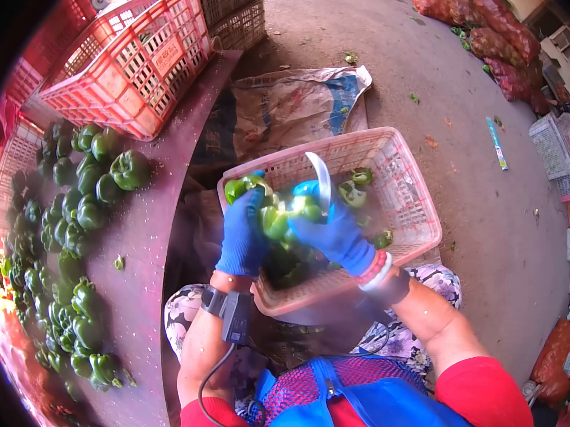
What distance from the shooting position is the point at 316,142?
1.702 feet

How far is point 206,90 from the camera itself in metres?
0.478

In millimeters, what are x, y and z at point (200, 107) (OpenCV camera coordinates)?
(-212, -262, 469)

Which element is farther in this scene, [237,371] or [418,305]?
[237,371]

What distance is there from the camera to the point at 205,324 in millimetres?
259

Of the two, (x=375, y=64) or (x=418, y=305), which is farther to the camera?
(x=375, y=64)

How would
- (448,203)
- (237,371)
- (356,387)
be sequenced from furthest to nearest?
(448,203)
(237,371)
(356,387)

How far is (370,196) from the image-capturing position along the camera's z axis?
2.452ft

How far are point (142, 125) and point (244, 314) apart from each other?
45.3 centimetres

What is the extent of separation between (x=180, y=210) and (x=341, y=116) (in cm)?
72.5

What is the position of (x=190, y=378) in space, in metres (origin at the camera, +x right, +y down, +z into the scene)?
(-0.138, 0.219, 0.216)

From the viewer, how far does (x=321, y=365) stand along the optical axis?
0.837 ft

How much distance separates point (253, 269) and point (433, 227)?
0.486 metres

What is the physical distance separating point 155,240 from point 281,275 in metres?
0.426

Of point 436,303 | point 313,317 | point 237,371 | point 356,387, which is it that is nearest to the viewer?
point 356,387

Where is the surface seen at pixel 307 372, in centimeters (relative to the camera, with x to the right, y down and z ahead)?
(2.6, 22.3, 24.8)

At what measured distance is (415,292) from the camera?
265 mm

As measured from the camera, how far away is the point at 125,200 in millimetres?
431

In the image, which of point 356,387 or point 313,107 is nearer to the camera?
point 356,387

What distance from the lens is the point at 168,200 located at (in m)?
0.426

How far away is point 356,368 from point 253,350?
7.57 inches

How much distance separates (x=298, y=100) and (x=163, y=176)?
26.25 inches

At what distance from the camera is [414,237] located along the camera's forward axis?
60.4cm
